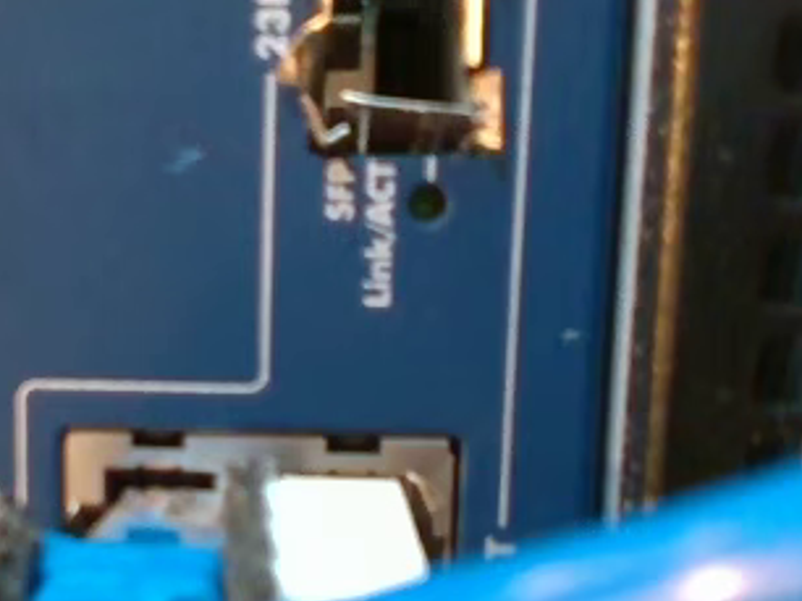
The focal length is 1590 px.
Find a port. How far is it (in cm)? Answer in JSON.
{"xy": [391, 66], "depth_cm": 9.7}
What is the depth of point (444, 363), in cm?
10.0
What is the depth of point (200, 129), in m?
0.099
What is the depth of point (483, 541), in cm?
10.3
